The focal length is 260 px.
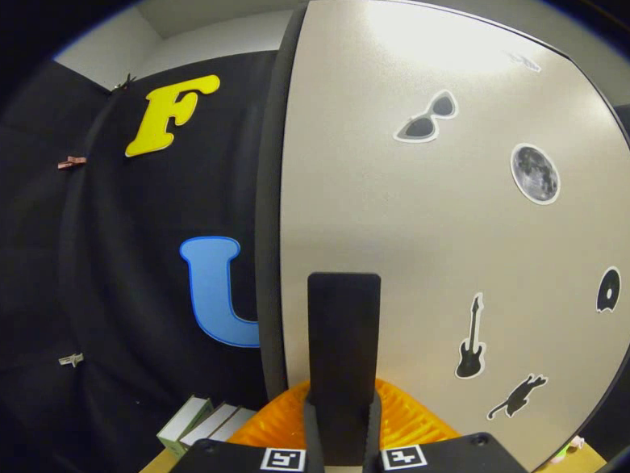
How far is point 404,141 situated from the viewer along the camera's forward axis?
147mm

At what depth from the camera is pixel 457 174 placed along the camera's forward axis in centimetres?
14.0

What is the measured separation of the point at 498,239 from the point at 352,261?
93 millimetres

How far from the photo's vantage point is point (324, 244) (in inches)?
6.01

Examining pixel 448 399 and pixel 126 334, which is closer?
pixel 448 399

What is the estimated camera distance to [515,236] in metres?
0.132

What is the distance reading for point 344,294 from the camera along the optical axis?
106 mm

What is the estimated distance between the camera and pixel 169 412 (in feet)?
1.794

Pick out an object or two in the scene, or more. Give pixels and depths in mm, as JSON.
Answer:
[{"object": "dark booth wall", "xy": [143, 289], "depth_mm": 587}, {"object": "pale cabinet door", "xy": [465, 232], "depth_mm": 138}]

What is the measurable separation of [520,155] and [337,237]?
0.143 meters

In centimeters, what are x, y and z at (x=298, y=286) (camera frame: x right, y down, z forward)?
(-1.0, 3.3, 15.1)

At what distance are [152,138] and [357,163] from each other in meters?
0.771

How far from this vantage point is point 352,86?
156 mm

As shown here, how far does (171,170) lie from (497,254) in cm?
73.7

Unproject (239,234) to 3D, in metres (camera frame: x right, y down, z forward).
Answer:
(-0.176, -0.008, 0.603)

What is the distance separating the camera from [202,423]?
314 mm

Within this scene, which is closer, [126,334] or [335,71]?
[335,71]
